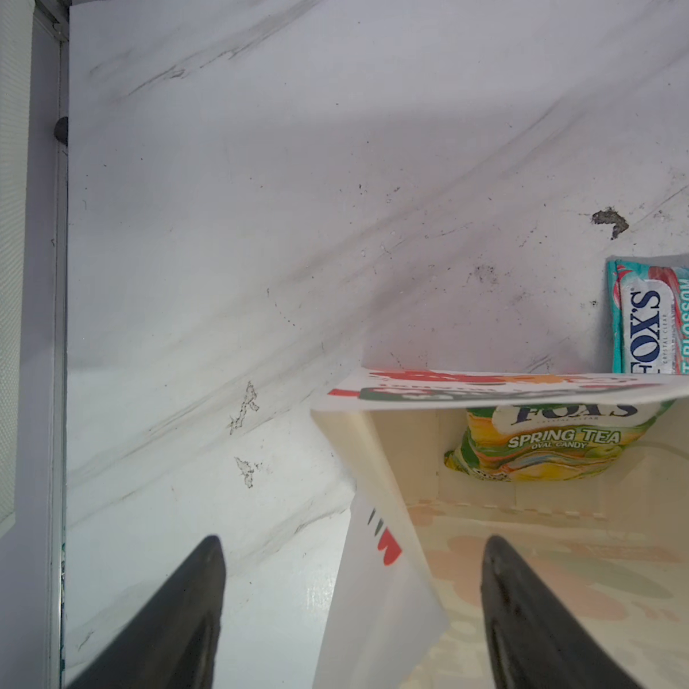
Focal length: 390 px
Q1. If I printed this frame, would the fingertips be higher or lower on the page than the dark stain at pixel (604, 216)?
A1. Lower.

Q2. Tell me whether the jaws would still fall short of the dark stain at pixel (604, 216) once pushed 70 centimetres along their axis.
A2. No.

